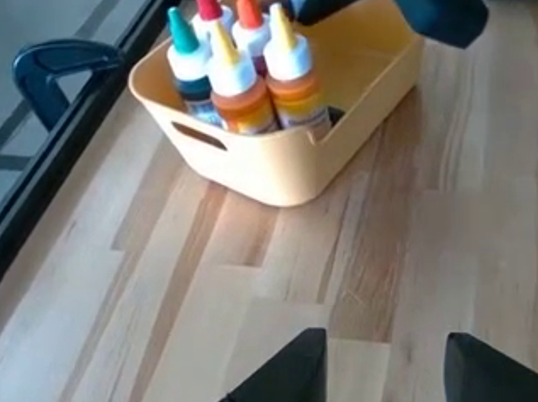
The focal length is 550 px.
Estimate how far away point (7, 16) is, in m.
2.549
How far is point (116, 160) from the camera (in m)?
0.440
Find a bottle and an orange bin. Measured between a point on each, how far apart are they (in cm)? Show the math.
Bottle: pixel (292, 80), depth ≈ 32.9 cm
Orange bin: pixel (280, 165), depth ≈ 34.0 cm
Offset across the image ≈ 5.0 cm
Depth offset = 34.0 − 32.9 = 1.1 cm
Distance = √(offset across the image² + depth offset²) = √(5.0² + 1.1²) = 5.1 cm
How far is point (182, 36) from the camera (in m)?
0.333
